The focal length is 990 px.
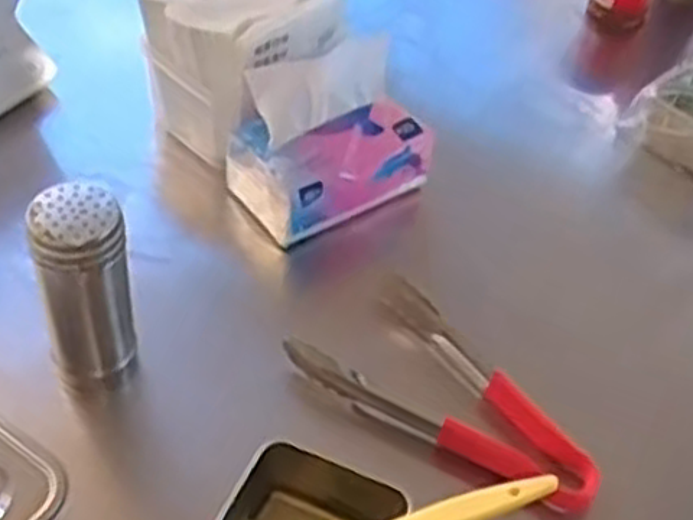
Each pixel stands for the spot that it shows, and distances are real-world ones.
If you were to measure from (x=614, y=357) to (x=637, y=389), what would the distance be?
5.4 centimetres

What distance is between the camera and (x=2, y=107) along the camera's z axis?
0.900m

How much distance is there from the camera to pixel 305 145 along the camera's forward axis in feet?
2.610

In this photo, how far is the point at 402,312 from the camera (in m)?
0.795

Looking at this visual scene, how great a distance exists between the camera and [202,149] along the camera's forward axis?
2.924ft

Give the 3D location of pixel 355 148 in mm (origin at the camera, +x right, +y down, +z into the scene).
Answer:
(7, -92, 815)

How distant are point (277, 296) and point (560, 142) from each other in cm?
35.9

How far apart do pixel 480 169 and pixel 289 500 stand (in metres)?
0.538

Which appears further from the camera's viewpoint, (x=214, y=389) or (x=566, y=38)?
(x=566, y=38)

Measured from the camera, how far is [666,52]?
110.3cm

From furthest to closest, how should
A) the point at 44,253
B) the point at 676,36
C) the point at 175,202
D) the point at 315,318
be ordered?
the point at 676,36, the point at 175,202, the point at 315,318, the point at 44,253

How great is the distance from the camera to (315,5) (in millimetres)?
814

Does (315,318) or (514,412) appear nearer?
(514,412)

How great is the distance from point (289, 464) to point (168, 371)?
0.222 metres

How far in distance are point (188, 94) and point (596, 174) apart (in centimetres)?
42.9

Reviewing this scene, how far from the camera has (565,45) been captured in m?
1.098

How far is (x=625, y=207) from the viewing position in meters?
1.025

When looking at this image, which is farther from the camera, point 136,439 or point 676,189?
point 676,189

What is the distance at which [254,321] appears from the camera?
31.71 inches

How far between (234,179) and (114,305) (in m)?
0.215

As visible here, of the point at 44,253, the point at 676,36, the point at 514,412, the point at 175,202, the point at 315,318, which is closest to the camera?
the point at 44,253

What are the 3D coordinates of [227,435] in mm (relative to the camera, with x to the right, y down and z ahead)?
(-101, 149, 828)

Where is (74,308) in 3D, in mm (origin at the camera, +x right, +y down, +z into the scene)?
(-187, 33, 668)
